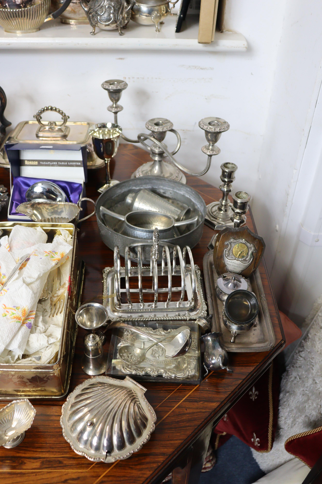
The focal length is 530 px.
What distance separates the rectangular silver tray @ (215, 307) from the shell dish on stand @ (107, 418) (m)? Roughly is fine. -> About 0.27 m
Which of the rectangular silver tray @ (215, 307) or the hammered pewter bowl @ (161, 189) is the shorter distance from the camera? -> The rectangular silver tray
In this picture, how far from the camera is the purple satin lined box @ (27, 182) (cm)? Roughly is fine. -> About 109 cm
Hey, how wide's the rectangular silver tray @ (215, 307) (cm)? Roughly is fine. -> About 10 cm
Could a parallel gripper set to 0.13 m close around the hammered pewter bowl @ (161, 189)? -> No
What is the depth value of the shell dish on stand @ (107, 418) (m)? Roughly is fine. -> About 0.75 m
